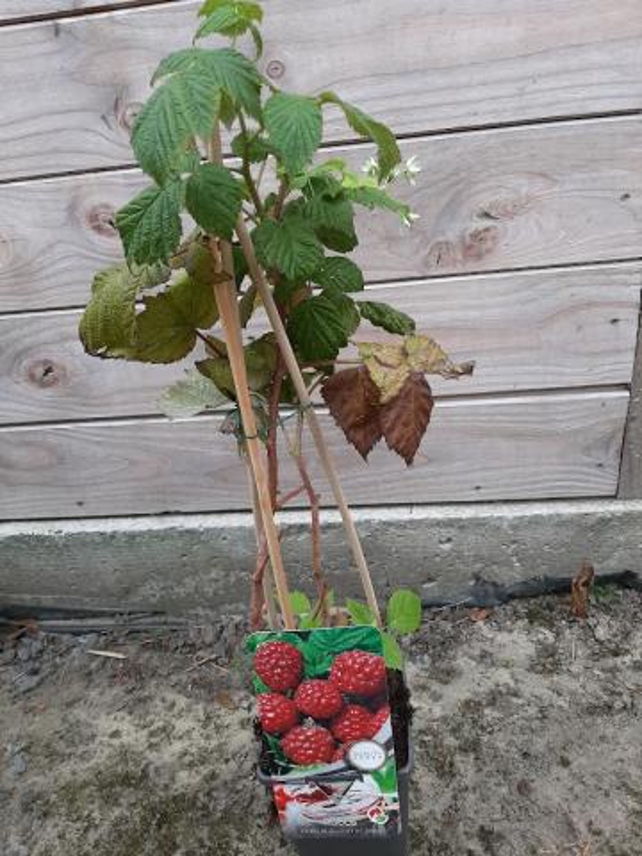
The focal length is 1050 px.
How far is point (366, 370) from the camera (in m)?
0.848
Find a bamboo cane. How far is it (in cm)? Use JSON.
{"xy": [311, 416], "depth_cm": 91.6}
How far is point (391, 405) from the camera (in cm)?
83.1
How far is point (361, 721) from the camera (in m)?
0.926
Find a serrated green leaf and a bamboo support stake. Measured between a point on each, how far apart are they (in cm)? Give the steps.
Serrated green leaf: at (175, 122), depth ≈ 70.6 cm
Bamboo support stake: at (245, 405), depth ≈ 87.7 cm
Offset across the image ≈ 19.1 cm
Depth offset = 87.7 - 70.6 = 17.1 cm
Total distance = √(offset across the image² + depth offset²) = √(19.1² + 17.1²) = 25.6 cm
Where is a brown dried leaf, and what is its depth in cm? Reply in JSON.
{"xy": [355, 407], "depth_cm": 85.5}
